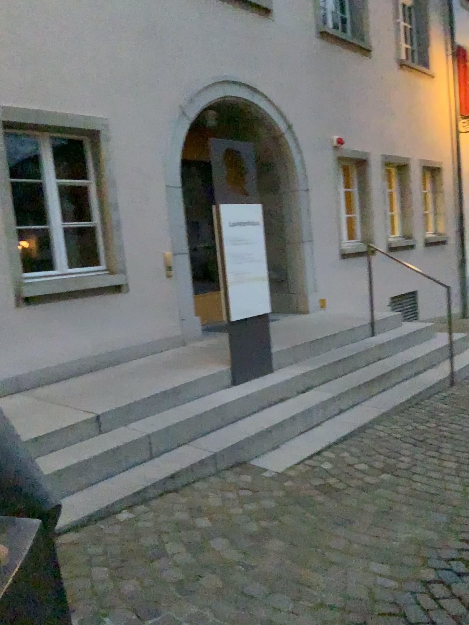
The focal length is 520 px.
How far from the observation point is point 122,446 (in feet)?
10.8

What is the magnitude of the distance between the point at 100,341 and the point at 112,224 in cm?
111

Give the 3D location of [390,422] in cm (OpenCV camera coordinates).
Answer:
(127, 95, 421)

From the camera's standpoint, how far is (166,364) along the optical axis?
15.2 feet

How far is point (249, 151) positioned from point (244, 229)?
693mm

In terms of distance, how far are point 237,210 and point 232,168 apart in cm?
34

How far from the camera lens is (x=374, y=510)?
112 inches

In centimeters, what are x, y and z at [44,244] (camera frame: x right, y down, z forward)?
(-167, -54, 458)

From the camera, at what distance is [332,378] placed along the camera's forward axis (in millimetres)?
4871

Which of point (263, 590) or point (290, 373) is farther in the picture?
point (290, 373)

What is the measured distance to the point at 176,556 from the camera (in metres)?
2.40

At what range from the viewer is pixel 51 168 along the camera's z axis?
4641 millimetres

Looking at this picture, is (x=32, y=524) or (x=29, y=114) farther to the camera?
(x=29, y=114)

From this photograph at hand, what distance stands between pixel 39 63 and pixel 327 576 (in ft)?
14.3

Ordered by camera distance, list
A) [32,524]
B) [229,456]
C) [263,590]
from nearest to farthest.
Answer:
[32,524] < [263,590] < [229,456]

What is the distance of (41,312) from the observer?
4418 millimetres

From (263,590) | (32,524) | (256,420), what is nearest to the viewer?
(32,524)

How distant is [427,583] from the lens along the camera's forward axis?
2213 mm

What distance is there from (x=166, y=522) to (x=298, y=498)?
0.78 meters

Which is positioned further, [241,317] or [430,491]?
[241,317]

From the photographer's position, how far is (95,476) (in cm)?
302

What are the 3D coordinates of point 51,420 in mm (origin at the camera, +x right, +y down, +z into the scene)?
(-1188, 746, 3395)

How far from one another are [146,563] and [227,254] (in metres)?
2.49
